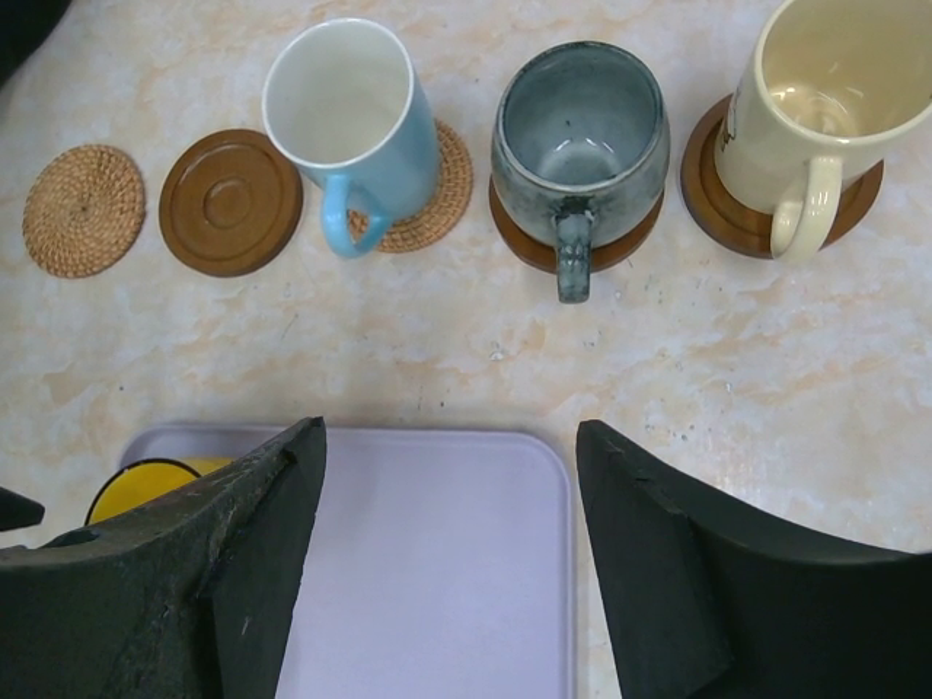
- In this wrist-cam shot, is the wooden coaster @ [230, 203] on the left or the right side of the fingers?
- Left, as far as I can tell.
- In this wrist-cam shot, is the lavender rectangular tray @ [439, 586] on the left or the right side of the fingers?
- Left, as far as I can tell.
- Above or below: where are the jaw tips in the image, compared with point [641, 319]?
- The jaw tips appear below point [641, 319] in the image.
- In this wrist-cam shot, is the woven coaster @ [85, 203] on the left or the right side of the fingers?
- Left, as far as I can tell.
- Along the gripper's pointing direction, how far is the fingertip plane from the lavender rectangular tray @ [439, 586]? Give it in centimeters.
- Approx. 3.4 cm.
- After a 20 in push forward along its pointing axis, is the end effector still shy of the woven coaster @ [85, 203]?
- nope
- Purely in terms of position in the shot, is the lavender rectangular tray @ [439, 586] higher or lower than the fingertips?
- In the shot, the lavender rectangular tray @ [439, 586] appears lower than the fingertips.
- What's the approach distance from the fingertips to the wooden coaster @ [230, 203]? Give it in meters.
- Something like 0.267 m.
